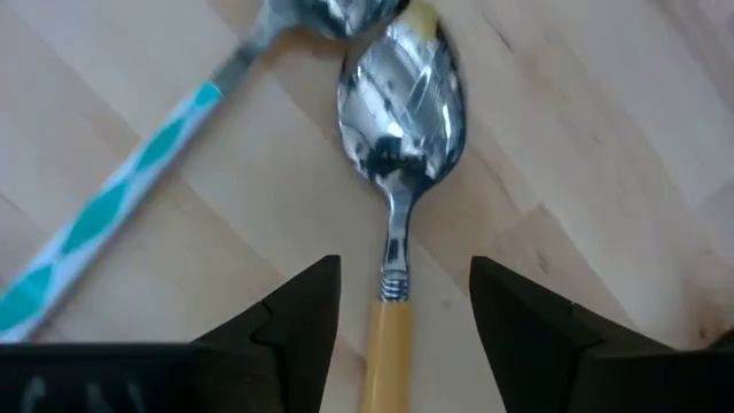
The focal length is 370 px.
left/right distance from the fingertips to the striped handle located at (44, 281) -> Left 116 mm
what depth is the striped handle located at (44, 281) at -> 119 mm
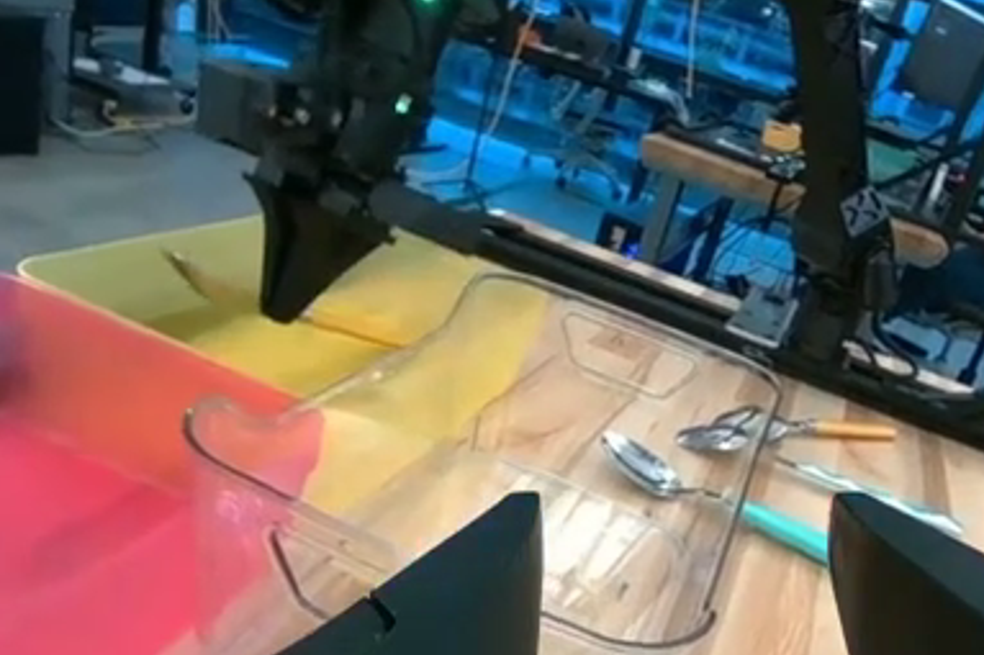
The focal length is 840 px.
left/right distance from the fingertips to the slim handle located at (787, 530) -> Right 91 mm
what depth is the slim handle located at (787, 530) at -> 483 mm
